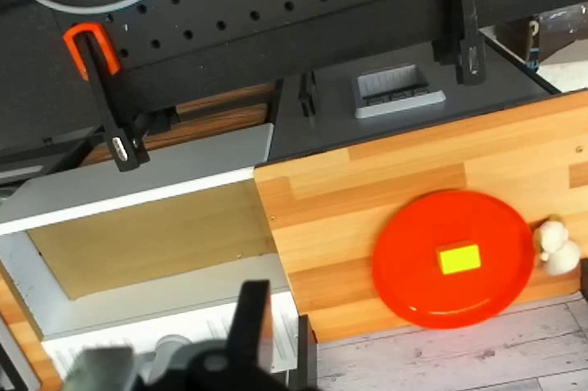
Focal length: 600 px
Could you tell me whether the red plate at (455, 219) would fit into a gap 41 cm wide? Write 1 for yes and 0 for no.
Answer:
1
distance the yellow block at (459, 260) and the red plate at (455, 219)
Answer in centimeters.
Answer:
5 cm or so.
